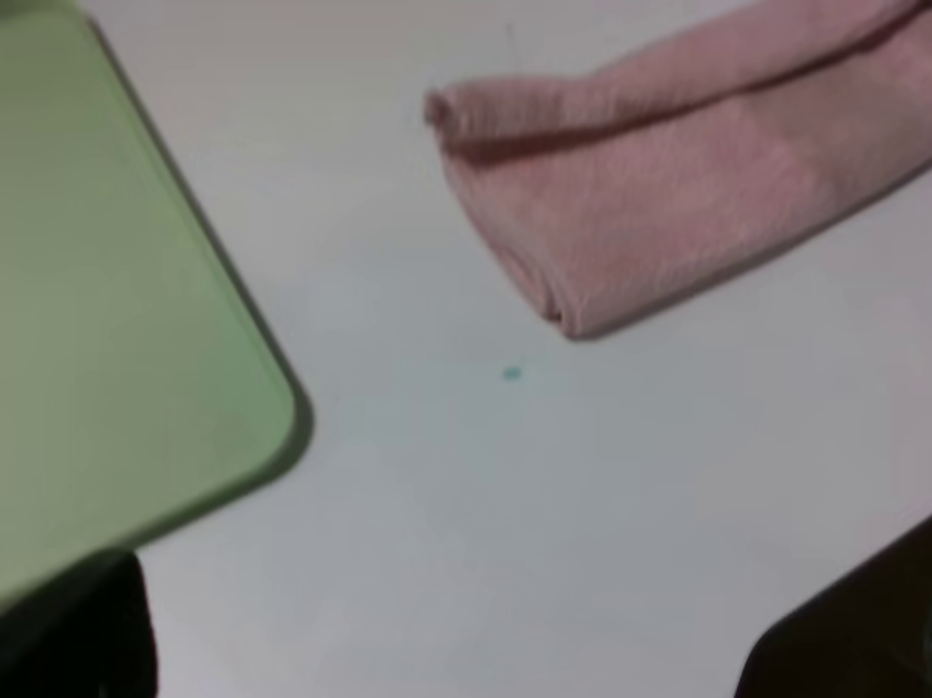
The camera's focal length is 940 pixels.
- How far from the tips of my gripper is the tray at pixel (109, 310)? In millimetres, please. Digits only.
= 393
